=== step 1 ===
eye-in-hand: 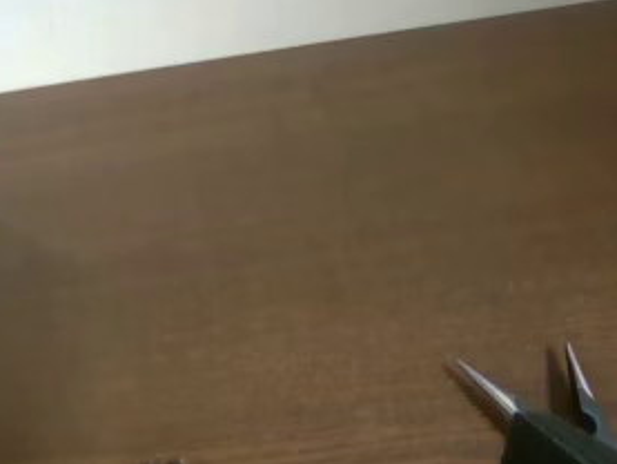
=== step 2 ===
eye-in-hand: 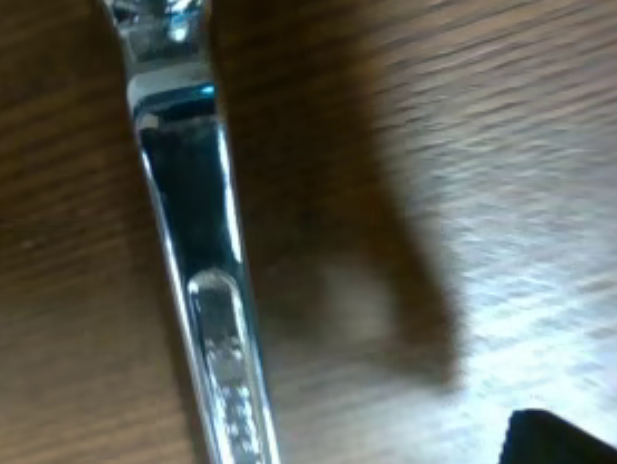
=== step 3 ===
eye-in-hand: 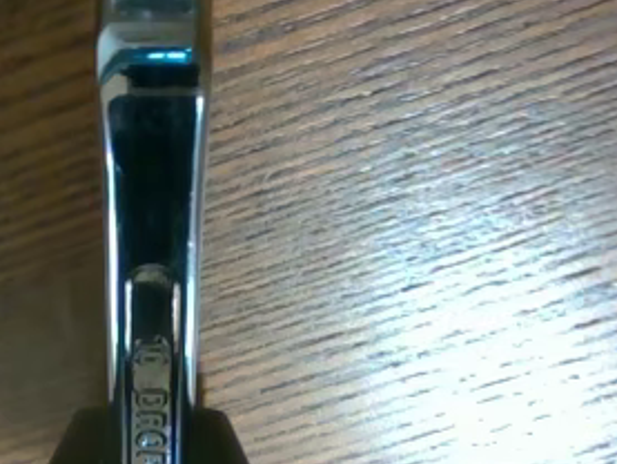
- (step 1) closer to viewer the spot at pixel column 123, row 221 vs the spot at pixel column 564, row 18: The spot at pixel column 123, row 221.
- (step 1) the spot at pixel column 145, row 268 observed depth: 39 centimetres.
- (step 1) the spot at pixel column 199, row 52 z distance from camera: 61 centimetres.
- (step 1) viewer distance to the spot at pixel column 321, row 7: 62 centimetres.
